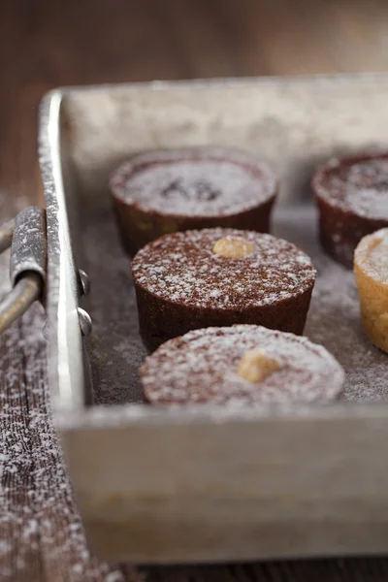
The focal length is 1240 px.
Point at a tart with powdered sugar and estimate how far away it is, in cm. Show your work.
Location: (241, 368)
Endpoints: (140, 370), (341, 368)
Size in pixels = √((341 - 140)² + (370 - 368)²) = 201 px
Physical size ≈ 6.4 cm
Distance = focal length · physical size / size in pixels = 1240 · 6.4 / 201 = 39.5 cm
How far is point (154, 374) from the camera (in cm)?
39.3
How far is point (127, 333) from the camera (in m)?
0.50
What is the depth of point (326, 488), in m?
0.35
